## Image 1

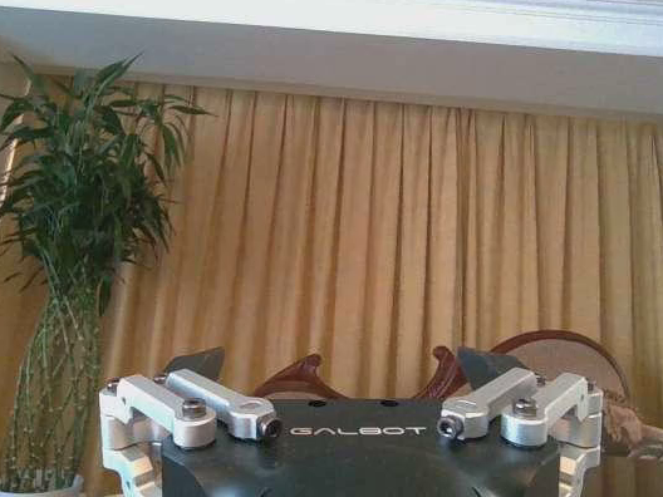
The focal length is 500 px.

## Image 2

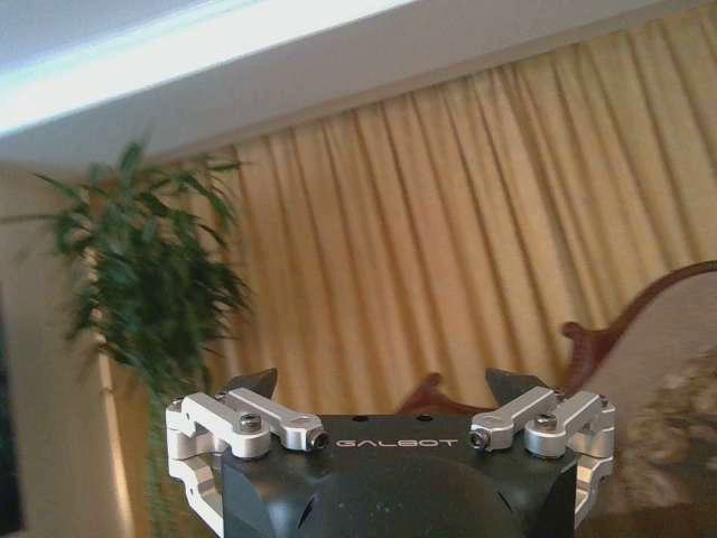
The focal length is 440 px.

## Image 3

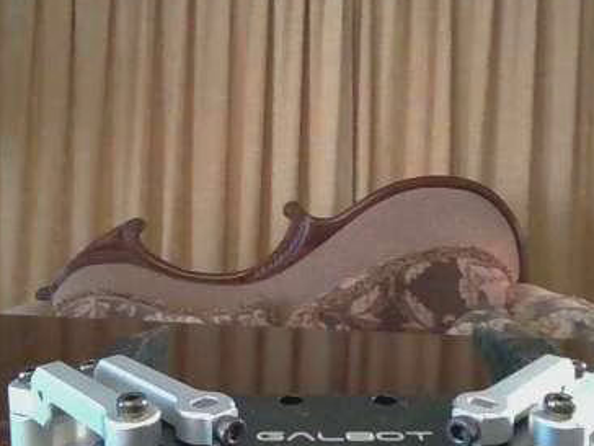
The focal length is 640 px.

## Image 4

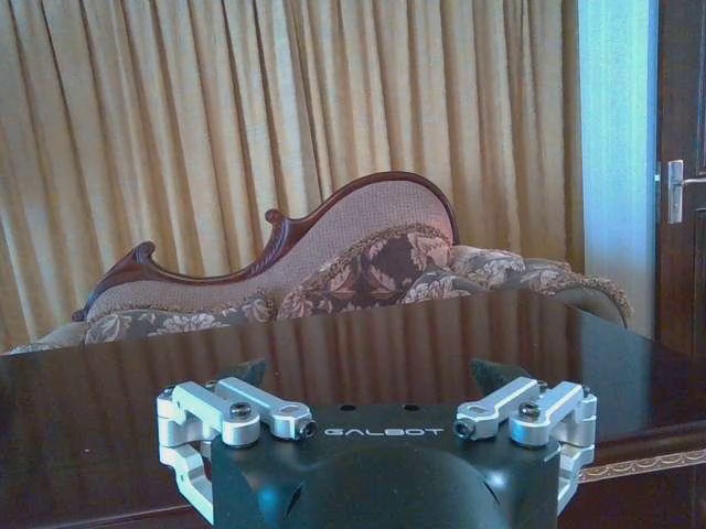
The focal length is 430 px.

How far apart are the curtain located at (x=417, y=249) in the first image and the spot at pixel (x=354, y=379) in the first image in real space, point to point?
0.79 m
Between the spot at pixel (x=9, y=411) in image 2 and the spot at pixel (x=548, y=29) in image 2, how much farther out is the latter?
0.42 m
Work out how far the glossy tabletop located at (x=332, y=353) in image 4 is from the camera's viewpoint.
0.59 m
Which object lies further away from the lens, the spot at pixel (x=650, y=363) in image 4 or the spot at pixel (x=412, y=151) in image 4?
the spot at pixel (x=412, y=151) in image 4
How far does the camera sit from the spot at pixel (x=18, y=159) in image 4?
2.23 m
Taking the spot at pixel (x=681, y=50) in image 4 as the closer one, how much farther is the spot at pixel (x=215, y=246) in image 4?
0.84 m
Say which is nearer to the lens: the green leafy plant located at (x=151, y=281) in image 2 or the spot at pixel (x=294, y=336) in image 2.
the green leafy plant located at (x=151, y=281) in image 2
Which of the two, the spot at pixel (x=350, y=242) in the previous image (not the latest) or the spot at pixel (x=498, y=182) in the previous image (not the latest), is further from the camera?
the spot at pixel (x=498, y=182) in the previous image (not the latest)
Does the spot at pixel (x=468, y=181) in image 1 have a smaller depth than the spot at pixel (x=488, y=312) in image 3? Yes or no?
no
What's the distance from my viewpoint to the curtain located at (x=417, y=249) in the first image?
2.77 m
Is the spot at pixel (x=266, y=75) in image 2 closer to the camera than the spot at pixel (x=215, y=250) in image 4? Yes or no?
yes
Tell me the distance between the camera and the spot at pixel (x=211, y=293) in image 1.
2.73 m
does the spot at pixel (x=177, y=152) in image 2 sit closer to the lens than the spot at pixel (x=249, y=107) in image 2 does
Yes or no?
no
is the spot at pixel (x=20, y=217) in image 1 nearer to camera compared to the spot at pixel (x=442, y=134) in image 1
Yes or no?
yes
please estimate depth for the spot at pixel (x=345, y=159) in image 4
2.46 m
